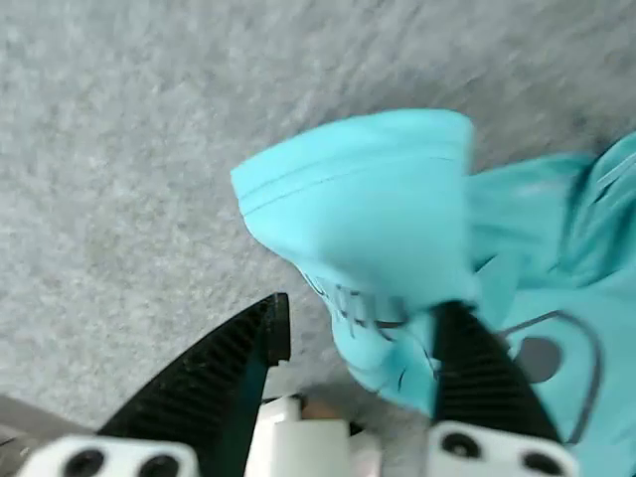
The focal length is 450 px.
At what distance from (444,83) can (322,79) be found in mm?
52

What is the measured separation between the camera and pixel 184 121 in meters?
0.20

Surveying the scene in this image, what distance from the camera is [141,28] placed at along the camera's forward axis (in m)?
0.19

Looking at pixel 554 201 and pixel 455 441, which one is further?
pixel 554 201

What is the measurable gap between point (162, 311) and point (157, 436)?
169mm

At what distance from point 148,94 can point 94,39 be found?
0.03m

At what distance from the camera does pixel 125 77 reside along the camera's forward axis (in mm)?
193

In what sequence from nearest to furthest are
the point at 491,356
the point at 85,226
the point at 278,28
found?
the point at 491,356 < the point at 278,28 < the point at 85,226

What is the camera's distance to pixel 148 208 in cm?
21.8

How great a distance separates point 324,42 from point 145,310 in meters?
0.16

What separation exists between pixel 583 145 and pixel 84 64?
0.721ft

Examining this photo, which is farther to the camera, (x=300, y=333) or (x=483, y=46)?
(x=300, y=333)

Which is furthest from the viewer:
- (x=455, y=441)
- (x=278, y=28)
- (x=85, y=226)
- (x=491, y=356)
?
(x=85, y=226)

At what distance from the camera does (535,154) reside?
7.99 inches

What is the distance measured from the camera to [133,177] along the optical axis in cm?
21.2

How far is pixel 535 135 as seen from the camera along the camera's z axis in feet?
0.66

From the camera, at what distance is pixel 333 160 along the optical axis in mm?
151

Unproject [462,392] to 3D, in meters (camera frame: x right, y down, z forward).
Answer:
(0.031, 0.032, 0.091)

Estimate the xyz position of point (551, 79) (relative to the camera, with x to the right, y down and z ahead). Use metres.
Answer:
(0.104, -0.065, 0.192)

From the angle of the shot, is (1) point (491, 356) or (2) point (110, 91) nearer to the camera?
(1) point (491, 356)

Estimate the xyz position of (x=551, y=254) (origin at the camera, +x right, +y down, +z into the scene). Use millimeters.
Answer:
(109, 9, 202)

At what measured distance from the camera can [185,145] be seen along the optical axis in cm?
20.5

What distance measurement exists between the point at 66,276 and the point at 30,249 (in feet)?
0.07
